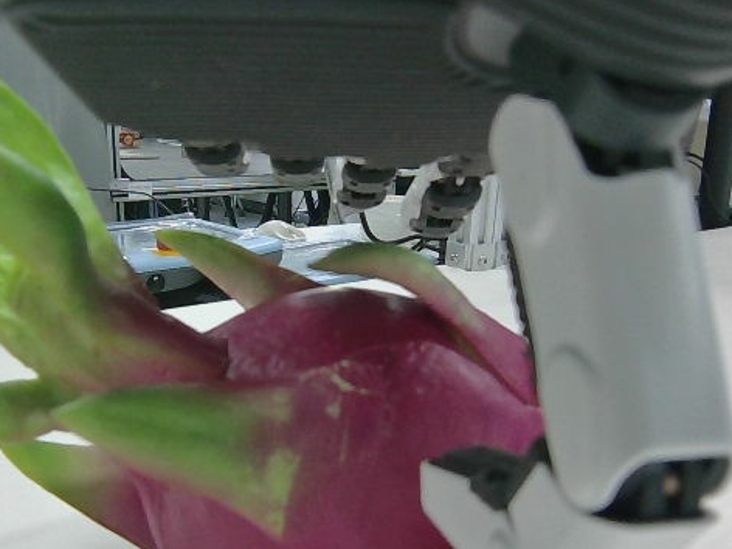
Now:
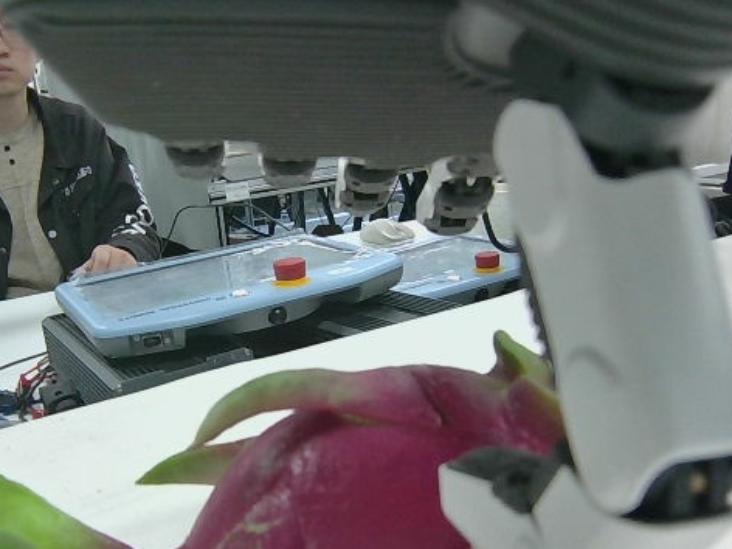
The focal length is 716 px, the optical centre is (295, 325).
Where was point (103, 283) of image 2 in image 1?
out of view
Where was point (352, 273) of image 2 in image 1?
hidden
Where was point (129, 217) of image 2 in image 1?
hidden
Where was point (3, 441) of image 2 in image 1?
out of view
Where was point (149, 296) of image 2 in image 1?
hidden
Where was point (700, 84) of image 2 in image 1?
on the gripper
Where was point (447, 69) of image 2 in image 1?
on the gripper
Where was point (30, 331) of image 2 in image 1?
out of view
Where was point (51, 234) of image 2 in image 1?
out of view
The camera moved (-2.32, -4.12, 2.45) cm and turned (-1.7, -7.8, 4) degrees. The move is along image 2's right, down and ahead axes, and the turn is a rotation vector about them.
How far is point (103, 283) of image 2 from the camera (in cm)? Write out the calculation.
Match in image 1: out of view, so can't triangulate
Depth ≈ 71.8 cm
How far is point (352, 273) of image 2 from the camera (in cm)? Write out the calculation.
Match in image 1: hidden, so can't triangulate
Depth ≈ 64.8 cm
